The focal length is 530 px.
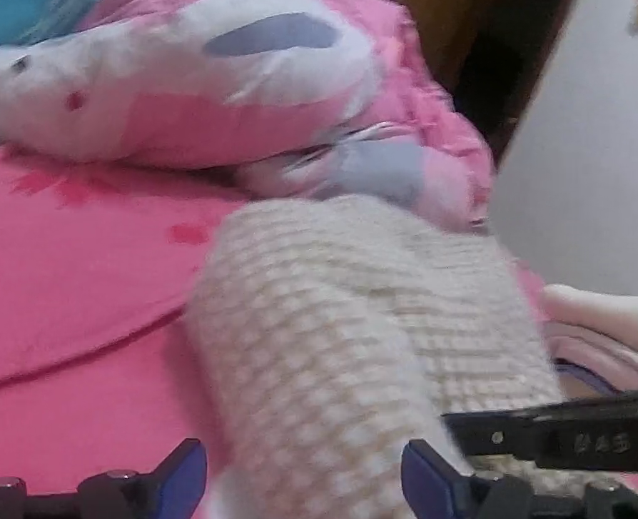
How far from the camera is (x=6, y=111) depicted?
0.517 meters

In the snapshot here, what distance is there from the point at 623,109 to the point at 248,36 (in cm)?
186.4

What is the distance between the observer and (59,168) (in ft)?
1.909

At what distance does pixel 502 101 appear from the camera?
2.630 metres

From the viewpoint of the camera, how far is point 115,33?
1.793 feet

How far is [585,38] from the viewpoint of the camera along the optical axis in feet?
6.890

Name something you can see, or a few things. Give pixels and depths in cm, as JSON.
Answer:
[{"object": "dark doorway", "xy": [529, 45], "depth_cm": 250.1}]

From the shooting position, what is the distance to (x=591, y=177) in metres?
1.979

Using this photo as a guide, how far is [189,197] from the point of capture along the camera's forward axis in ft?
2.119

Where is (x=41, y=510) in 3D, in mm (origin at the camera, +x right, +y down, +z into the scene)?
(-49, 43, 78)

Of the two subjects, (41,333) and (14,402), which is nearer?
(14,402)

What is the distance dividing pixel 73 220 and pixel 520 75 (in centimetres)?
252.2

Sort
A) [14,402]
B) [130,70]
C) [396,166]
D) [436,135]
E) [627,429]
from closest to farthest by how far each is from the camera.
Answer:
[627,429]
[14,402]
[130,70]
[396,166]
[436,135]

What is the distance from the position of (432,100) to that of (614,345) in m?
0.859

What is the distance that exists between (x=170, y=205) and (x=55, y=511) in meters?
0.561

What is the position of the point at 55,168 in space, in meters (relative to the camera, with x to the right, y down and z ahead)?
(-0.308, -0.114, 0.578)

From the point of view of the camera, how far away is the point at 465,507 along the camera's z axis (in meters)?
0.093

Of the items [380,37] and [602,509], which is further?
[380,37]
